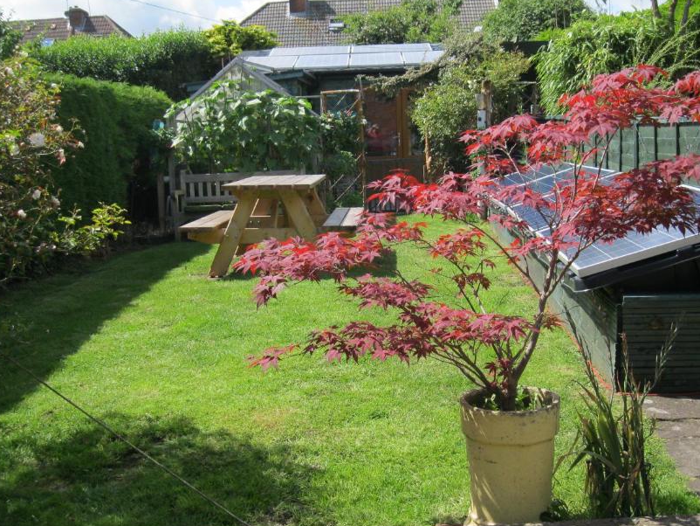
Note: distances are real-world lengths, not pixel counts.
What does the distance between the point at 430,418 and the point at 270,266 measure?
5.65 feet

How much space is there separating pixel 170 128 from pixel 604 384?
9.58 metres

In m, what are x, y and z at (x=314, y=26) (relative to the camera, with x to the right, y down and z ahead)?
(-1.61, -10.78, 37.31)

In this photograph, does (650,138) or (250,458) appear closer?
(250,458)

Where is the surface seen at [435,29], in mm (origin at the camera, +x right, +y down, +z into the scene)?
(2963, -8121, 28241)

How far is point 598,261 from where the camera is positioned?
510cm

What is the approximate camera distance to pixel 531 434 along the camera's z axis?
3287 millimetres

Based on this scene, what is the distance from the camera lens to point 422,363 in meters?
5.72

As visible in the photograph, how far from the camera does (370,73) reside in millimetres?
17939

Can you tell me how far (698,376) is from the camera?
5024mm

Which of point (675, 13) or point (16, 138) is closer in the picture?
point (16, 138)

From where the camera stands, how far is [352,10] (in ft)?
129

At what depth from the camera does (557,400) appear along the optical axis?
3.45m

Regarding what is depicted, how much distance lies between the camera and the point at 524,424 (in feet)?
10.7

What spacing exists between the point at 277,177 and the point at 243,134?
2332 millimetres

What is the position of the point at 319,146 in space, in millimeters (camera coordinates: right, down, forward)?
(-481, -1870, 13093)

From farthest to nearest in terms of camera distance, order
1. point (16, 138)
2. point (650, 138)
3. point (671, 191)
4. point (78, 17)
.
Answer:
point (78, 17) → point (650, 138) → point (16, 138) → point (671, 191)

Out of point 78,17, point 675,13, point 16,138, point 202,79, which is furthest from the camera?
point 78,17

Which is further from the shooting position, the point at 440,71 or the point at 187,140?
the point at 440,71

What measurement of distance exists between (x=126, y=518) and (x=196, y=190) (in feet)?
35.8

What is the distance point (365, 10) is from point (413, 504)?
1516 inches

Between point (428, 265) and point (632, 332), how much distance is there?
4437 mm

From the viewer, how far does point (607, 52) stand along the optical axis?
11382 mm
